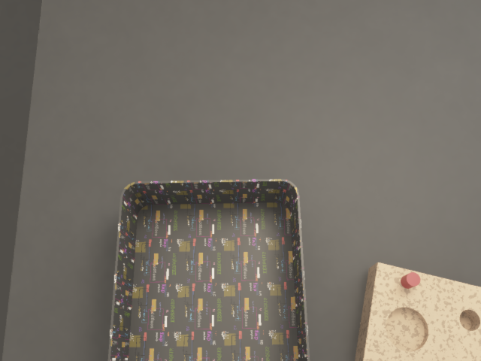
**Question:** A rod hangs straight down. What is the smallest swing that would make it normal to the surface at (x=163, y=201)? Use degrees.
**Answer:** 89°

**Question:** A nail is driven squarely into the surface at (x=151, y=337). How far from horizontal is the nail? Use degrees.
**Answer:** 90°

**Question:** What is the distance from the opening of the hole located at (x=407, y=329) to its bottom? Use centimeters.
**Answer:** 1 centimeter

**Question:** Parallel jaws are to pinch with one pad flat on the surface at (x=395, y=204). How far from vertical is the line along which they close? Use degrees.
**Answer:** 0°

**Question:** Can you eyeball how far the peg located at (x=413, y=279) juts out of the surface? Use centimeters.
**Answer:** 2 centimeters

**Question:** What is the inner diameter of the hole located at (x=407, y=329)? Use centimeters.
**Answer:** 4 centimeters

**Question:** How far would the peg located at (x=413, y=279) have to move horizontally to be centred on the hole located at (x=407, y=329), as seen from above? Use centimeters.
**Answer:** 5 centimeters

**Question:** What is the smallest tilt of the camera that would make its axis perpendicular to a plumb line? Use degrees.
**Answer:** 70°

